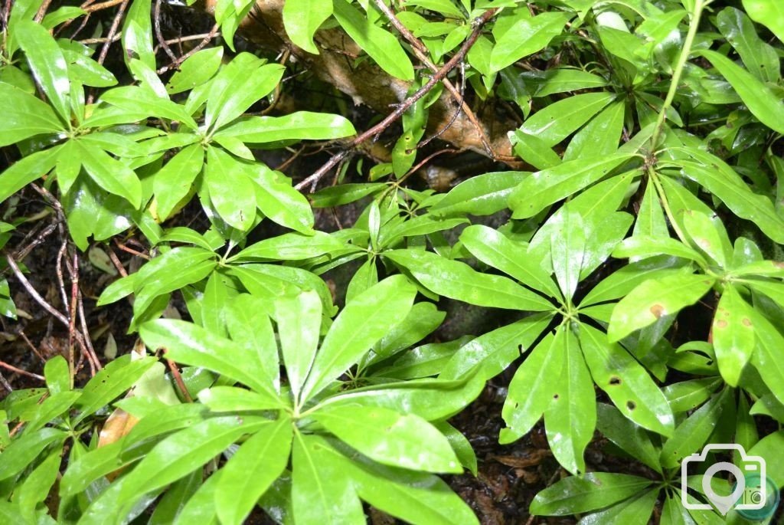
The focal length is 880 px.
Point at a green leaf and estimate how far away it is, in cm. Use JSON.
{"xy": [466, 283], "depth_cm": 54.1}
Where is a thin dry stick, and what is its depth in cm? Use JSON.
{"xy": [403, 104], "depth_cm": 62.6}
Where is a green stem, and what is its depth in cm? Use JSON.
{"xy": [665, 205], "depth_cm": 54.7}
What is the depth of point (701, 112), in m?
0.690
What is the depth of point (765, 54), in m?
0.646
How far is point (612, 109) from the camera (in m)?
0.653
